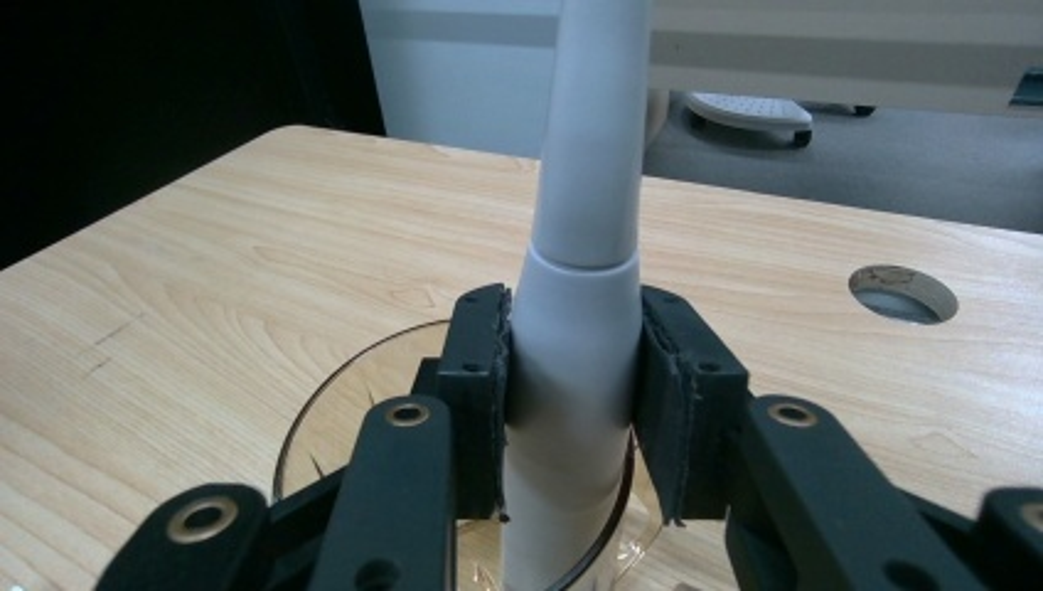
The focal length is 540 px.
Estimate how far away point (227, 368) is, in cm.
28.3
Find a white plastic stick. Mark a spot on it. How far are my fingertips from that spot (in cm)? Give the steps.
Where the fingertips would meet: at (562, 326), depth: about 11.2 cm
White plastic stick: at (576, 301), depth: about 8.4 cm
Ahead = object depth - fingertip depth = 8.4 - 11.2 = -2.8 cm
Right of the fingertips: about 0.0 cm
Down from the fingertips: about -0.6 cm
Distance = sqrt(ahead^2 + right^2 + down^2) = sqrt((-2.8)^2 + 0.0^2 + (-0.6)^2) = 2.9 cm
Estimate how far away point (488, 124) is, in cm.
149.4
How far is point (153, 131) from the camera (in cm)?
122.9
